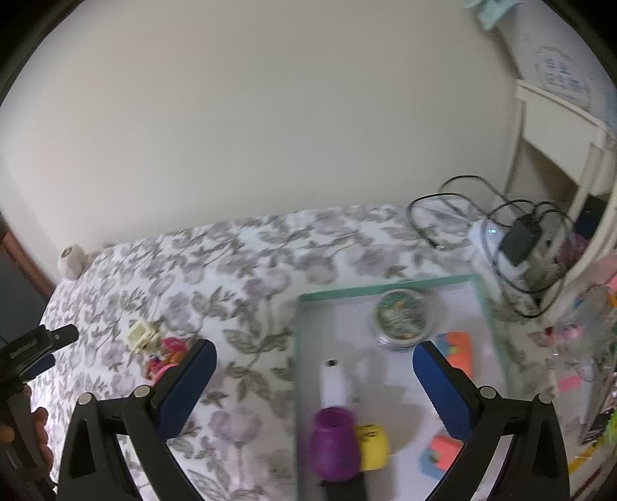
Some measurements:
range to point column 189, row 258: 40.6 centimeters
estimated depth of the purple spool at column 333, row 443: 15.1 centimeters
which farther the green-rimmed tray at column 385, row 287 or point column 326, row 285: point column 326, row 285
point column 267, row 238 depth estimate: 40.3 centimeters
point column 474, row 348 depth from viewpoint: 22.5 centimeters
